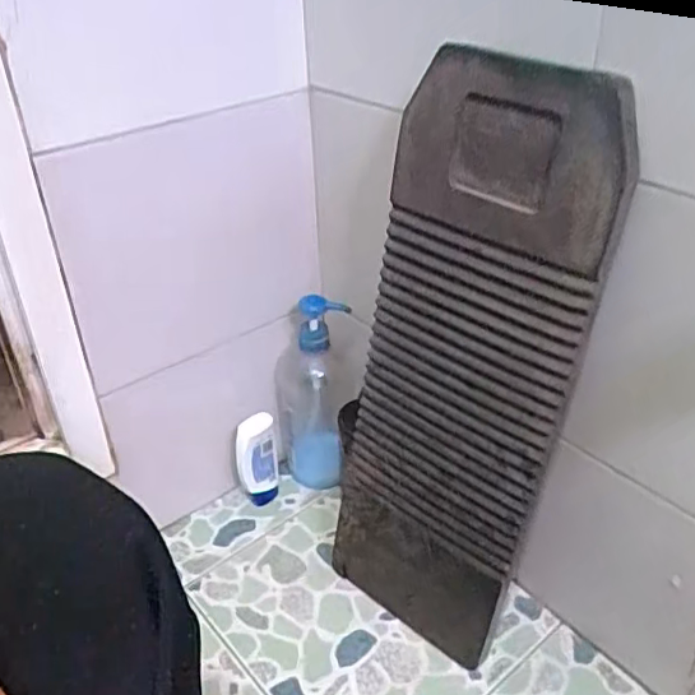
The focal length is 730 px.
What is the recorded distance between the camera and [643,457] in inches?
24.18

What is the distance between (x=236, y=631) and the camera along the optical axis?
30.19 inches

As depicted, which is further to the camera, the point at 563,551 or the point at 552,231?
the point at 563,551

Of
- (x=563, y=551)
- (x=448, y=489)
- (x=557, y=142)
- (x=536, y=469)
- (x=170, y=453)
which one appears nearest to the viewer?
(x=557, y=142)

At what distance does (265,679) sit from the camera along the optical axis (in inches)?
28.56

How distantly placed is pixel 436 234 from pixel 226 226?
1.361 feet

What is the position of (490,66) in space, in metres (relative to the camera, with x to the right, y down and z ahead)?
(0.099, -0.194, 0.505)

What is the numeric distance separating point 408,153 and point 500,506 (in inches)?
12.41

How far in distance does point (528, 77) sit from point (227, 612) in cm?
60.2

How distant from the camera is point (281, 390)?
0.855 m

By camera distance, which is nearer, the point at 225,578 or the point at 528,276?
the point at 528,276

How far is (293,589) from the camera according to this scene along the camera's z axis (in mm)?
807

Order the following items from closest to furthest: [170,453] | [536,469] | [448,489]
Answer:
[536,469] < [448,489] < [170,453]

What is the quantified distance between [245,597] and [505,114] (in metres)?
0.564

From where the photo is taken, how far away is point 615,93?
18.26 inches

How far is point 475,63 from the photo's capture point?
50.9cm

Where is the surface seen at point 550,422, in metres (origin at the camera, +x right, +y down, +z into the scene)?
(0.163, 0.060, 0.587)

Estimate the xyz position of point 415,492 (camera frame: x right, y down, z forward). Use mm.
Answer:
(65, 140, 702)

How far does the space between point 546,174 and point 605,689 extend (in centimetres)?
50.1

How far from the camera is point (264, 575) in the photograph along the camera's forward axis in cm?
81.9

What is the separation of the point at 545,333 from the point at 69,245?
0.596 metres

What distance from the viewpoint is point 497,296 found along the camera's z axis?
0.580 metres
